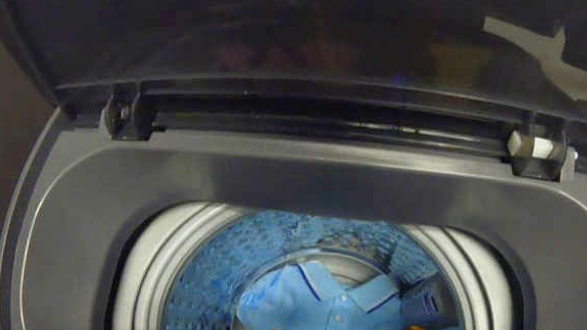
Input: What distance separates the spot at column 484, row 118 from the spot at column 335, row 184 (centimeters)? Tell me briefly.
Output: About 8.2cm.
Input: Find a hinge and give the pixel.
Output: column 536, row 147
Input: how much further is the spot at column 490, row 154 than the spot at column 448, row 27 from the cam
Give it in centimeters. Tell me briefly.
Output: Roughly 3.3cm.
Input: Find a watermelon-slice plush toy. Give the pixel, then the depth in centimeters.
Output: I can't tell, because I don't see any watermelon-slice plush toy.
